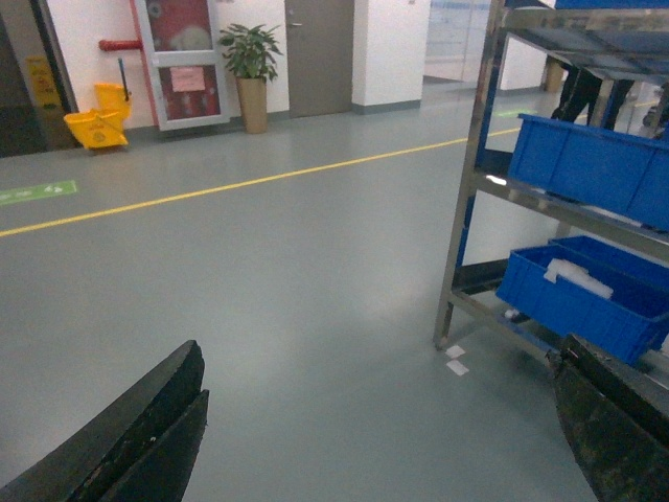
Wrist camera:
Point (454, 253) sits 1358 mm from the camera.
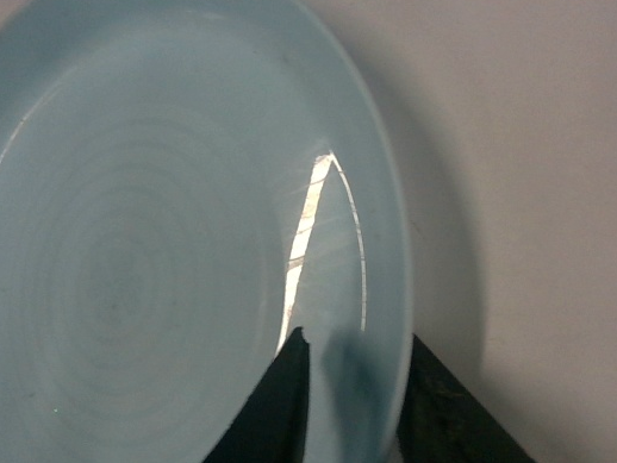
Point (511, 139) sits 97 mm from the camera.
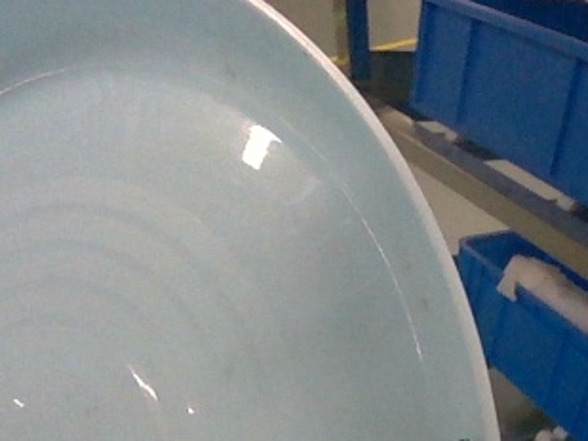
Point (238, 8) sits 111 mm from the camera.
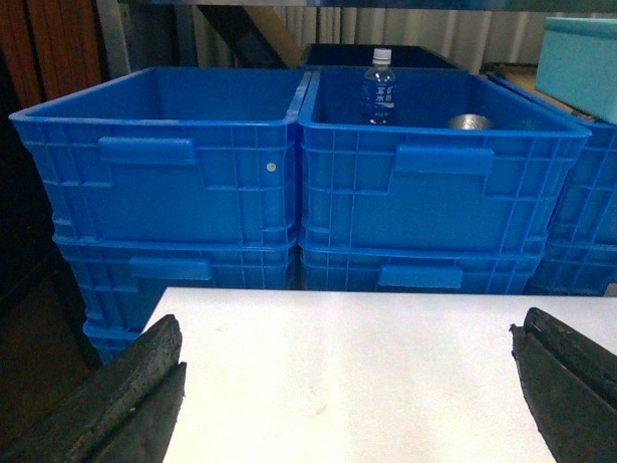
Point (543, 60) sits 630 mm from the camera.
